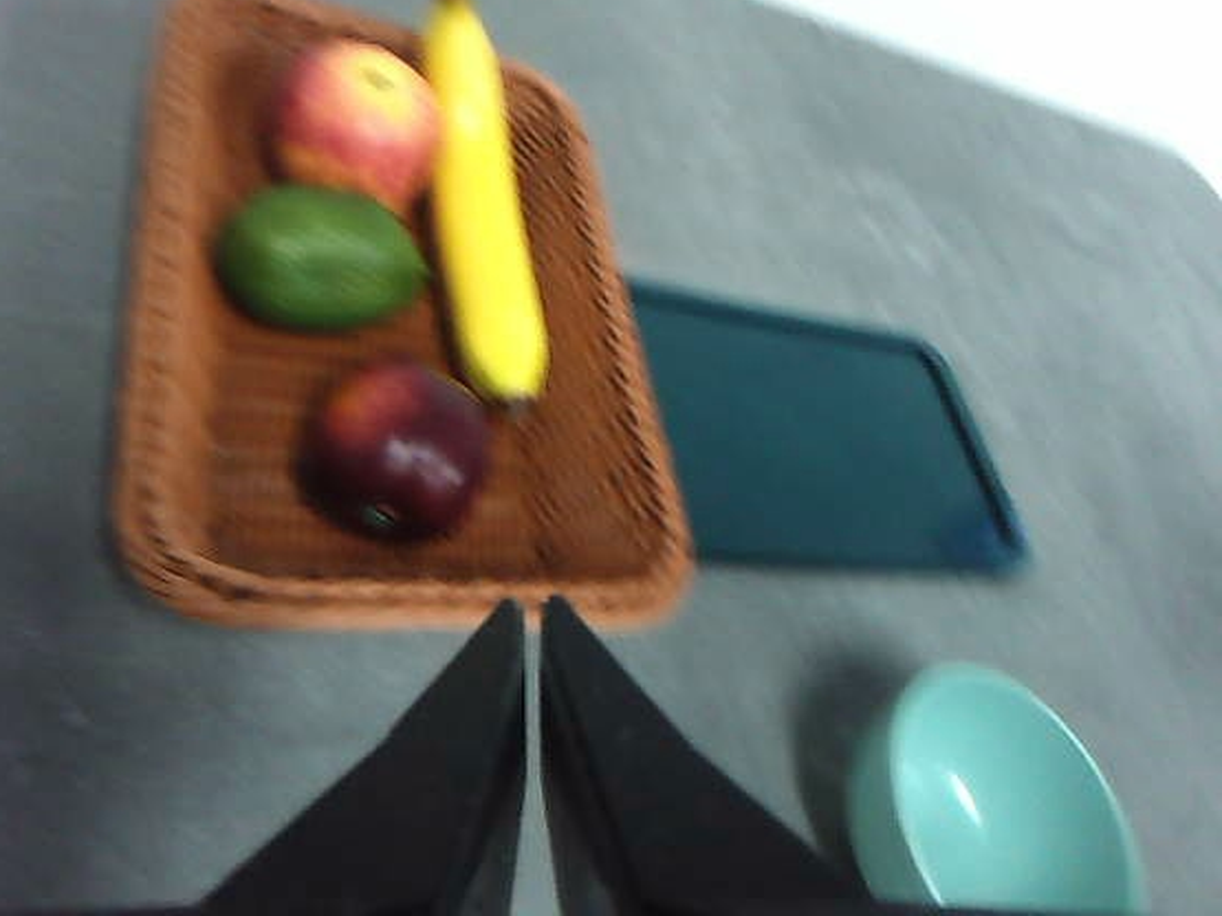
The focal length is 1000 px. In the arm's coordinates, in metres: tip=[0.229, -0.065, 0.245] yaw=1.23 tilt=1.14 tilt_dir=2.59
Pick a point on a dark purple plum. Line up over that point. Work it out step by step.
Dark purple plum: pixel (397, 445)
Spot straight below the gripper: below the image
Offset right in the image ≈ 0.018 m
Offset up in the image ≈ 0.152 m
Image right, in the arm's axes = (cos(yaw), sin(yaw)) = (cos(1.23), sin(1.23)) = (0.334, 0.942)
Image up, in the arm's axes = (-sin(yaw), cos(yaw)) = (-0.942, 0.334)
Move = offset right × image right + offset up × image up = 0.018 × (0.334, 0.942) + 0.152 × (-0.942, 0.334) = (-0.137, 0.068) m
Target = tip + move = (0.229, -0.065) + (-0.137, 0.068) = (0.092, 0.003) m
Length of the move = √((-0.137)² + 0.068²) = 0.153 m
Lined up already (within 0.02 m)? 0.153 ≥ 0.02, so no
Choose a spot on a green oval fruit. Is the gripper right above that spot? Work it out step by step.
Green oval fruit: pixel (322, 256)
Spot straight below the gripper: below the image
Offset right in the image ≈ -0.020 m
Offset up in the image ≈ 0.223 m
Image right, in the arm's axes = (cos(yaw), sin(yaw)) = (cos(1.23), sin(1.23)) = (0.334, 0.942)
Image up, in the arm's axes = (-sin(yaw), cos(yaw)) = (-0.942, 0.334)
Move = offset right × image right + offset up × image up = -0.020 × (0.334, 0.942) + 0.223 × (-0.942, 0.334) = (-0.217, 0.056) m
Target = tip + move = (0.229, -0.065) + (-0.217, 0.056) = (0.012, -0.009) m
Length of the move = √((-0.217)² + 0.056²) = 0.224 m
Lined up (within 0.02 m)? 0.224 ≥ 0.02, so no
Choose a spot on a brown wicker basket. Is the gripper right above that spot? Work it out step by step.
Brown wicker basket: pixel (212, 432)
Spot straight below the gripper: below the image
Offset right in the image ≈ -0.039 m
Offset up in the image ≈ 0.170 m
Image right, in the arm's axes = (cos(yaw), sin(yaw)) = (cos(1.23), sin(1.23)) = (0.334, 0.942)
Image up, in the arm's axes = (-sin(yaw), cos(yaw)) = (-0.942, 0.334)
Move = offset right × image right + offset up × image up = -0.039 × (0.334, 0.942) + 0.170 × (-0.942, 0.334) = (-0.173, 0.020) m
Target = tip + move = (0.229, -0.065) + (-0.173, 0.020) = (0.056, -0.045) m
Length of the move = √((-0.173)² + 0.020²) = 0.174 m
Lined up (within 0.02 m)? 0.174 ≥ 0.02, so no
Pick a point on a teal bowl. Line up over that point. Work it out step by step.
Teal bowl: pixel (991, 795)
Spot straight below the gripper: below the image
Offset right in the image ≈ 0.314 m
Offset up in the image ≈ 0.101 m
Image right, in the arm's axes = (cos(yaw), sin(yaw)) = (cos(1.23), sin(1.23)) = (0.334, 0.942)
Image up, in the arm's axes = (-sin(yaw), cos(yaw)) = (-0.942, 0.334)
Move = offset right × image right + offset up × image up = 0.314 × (0.334, 0.942) + 0.101 × (-0.942, 0.334) = (0.010, 0.330) m
Target = tip + move = (0.229, -0.065) + (0.010, 0.330) = (0.239, 0.265) m
Length of the move = √(0.010² + 0.330²) = 0.330 m
Lined up already (within 0.02 m)? 0.330 ≥ 0.02, so no
